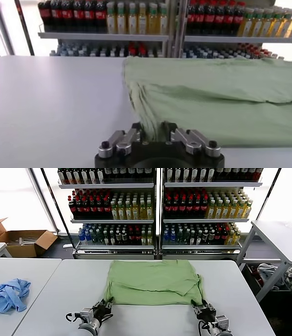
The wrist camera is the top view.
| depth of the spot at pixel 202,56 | 1237 millimetres |
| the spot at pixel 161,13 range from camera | 1096 millimetres |
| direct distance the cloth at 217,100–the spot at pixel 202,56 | 1018 millimetres |
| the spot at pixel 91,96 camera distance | 288 millimetres |
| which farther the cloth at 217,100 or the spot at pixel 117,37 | the spot at pixel 117,37 |
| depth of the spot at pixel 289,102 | 292 millimetres |
